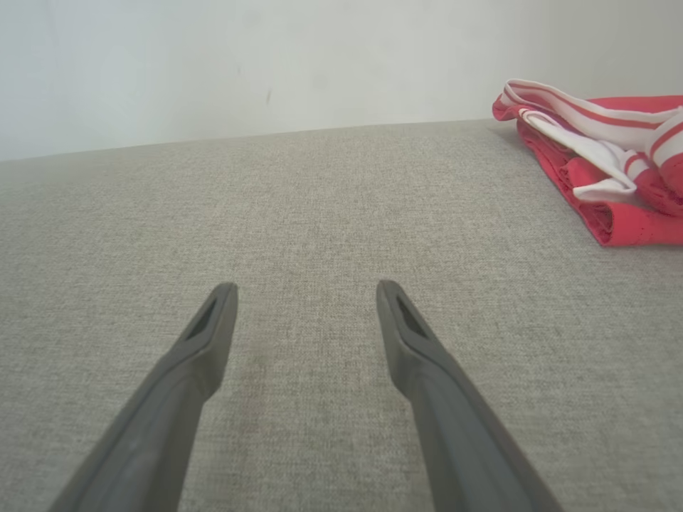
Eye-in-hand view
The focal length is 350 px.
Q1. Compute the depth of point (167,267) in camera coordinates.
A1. 6.7 inches.

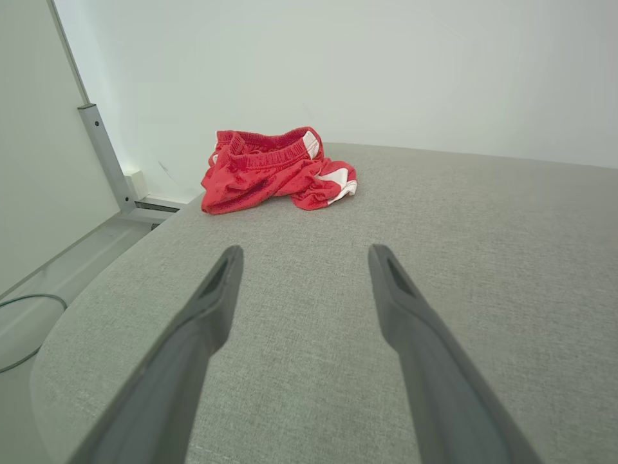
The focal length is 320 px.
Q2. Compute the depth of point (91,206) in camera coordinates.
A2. 32.2 inches.

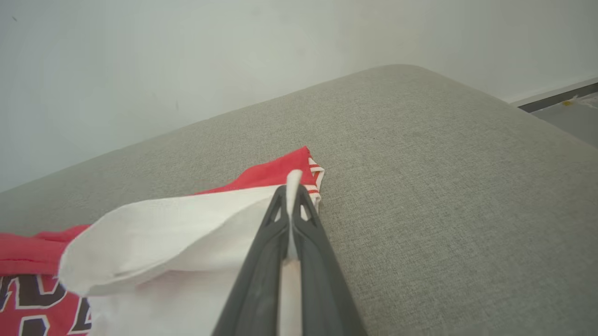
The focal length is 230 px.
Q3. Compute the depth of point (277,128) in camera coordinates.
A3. 11.2 inches.

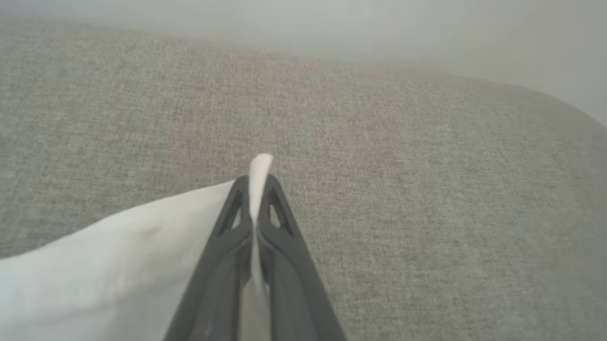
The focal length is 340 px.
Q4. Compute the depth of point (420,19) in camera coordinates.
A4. 12.6 inches.

